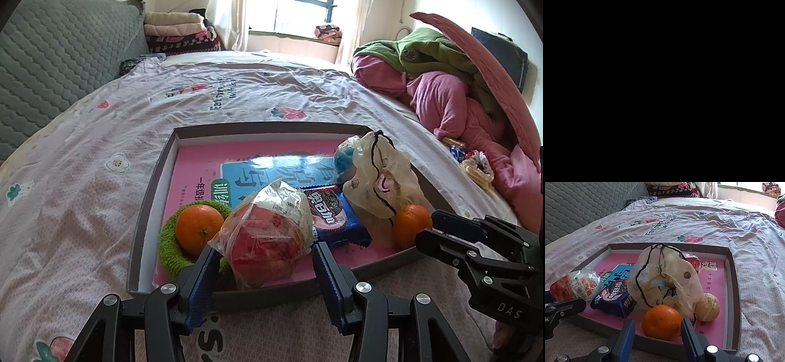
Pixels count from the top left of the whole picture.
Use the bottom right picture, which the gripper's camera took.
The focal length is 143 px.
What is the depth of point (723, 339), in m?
0.136
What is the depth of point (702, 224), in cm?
48.7
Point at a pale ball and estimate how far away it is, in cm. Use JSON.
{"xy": [708, 307], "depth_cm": 14.6}
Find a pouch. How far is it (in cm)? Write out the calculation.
Pixel: (667, 276)
Edges: (632, 266), (702, 297)
Span in pixels = √((702 - 632)² + (297 - 266)²) = 77 px
Physical span ≈ 8.9 cm
Depth = focal length × physical span / span in pixels = 143 × 8.9 / 77 = 16.5 cm
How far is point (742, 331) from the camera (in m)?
0.147
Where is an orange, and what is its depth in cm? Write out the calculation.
Pixel: (661, 323)
Edges: (658, 339), (665, 304)
Span in pixels = √((665 - 658)² + (339 - 304)²) = 36 px
Physical span ≈ 3.3 cm
Depth = focal length × physical span / span in pixels = 143 × 3.3 / 36 = 13.1 cm
